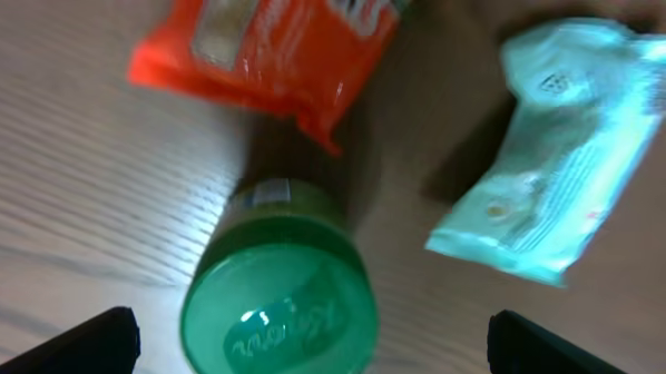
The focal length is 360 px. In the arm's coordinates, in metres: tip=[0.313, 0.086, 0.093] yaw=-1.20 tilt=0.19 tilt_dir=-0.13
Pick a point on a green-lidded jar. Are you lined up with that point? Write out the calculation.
Green-lidded jar: pixel (281, 321)
Spot straight below the gripper: (302, 287)
Gap right in the picture ≈ -0.007 m
Gap up in the picture ≈ -0.013 m
Picture right, in the arm's axes = (cos(yaw), sin(yaw)) = (cos(-1.20), sin(-1.20)) = (0.362, -0.932)
Picture up, in the arm's axes = (-sin(yaw), cos(yaw)) = (0.932, 0.362)
Move = gap right × picture right + gap up × picture up = -0.007 × (0.362, -0.932) + (-0.013) × (0.932, 0.362) = (-0.015, 0.002) m
New position = tip + move = (0.313, 0.086) + (-0.015, 0.002) = (0.298, 0.088) m
Distance to move = √((-0.015)² + 0.002²) = 0.015 m
Lined up (within 0.02 m)? 0.015 < 0.02, so yes
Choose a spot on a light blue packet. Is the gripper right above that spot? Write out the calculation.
Light blue packet: pixel (585, 72)
Spot straight below the gripper: (302, 287)
Gap right in the picture ≈ 0.122 m
Gap up in the picture ≈ 0.069 m
Picture right, in the arm's axes = (cos(yaw), sin(yaw)) = (cos(-1.20), sin(-1.20)) = (0.362, -0.932)
Picture up, in the arm's axes = (-sin(yaw), cos(yaw)) = (0.932, 0.362)
Move = gap right × picture right + gap up × picture up = 0.122 × (0.362, -0.932) + 0.069 × (0.932, 0.362) = (0.108, -0.089) m
New position = tip + move = (0.313, 0.086) + (0.108, -0.089) = (0.421, -0.003) m
Distance to move = √(0.108² + (-0.089)²) = 0.140 m
Lined up (within 0.02 m)? 0.140 ≥ 0.02, so no
